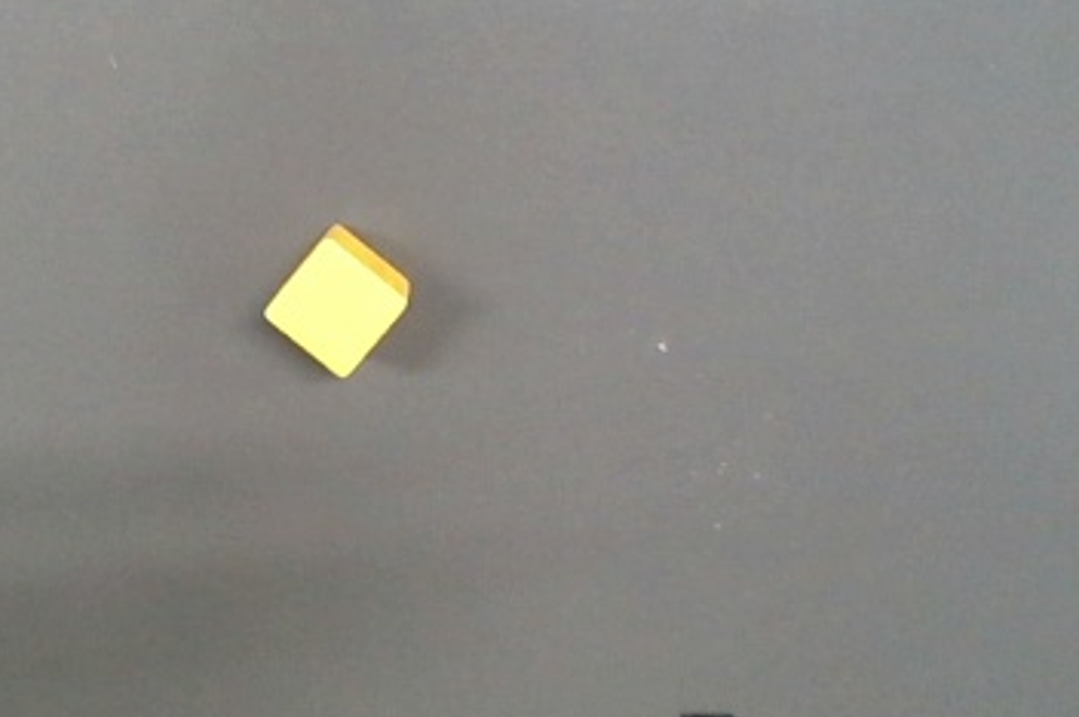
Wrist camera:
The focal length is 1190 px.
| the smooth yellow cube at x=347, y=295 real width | 51 millimetres. |
